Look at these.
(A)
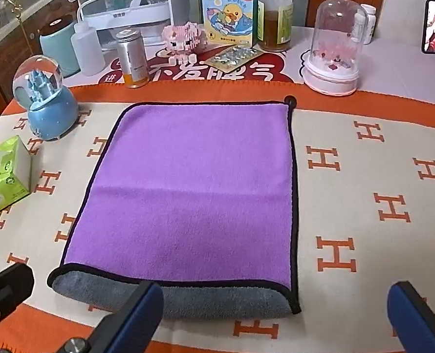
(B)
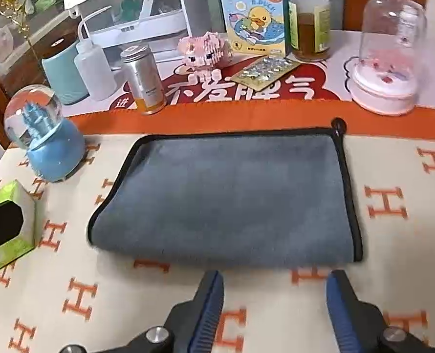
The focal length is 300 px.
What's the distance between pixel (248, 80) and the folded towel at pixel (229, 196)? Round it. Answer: 25 cm
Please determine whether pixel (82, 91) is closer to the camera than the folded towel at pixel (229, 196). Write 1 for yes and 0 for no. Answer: 0
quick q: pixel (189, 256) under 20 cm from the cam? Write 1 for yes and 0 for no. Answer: 0
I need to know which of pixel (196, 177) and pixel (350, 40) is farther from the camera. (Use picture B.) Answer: pixel (350, 40)
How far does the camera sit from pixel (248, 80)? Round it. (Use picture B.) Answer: 49 cm
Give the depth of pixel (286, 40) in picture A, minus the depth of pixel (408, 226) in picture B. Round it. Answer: 32 cm
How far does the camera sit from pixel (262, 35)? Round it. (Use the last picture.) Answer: 52 cm
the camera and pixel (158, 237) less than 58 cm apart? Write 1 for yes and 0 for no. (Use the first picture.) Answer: 1
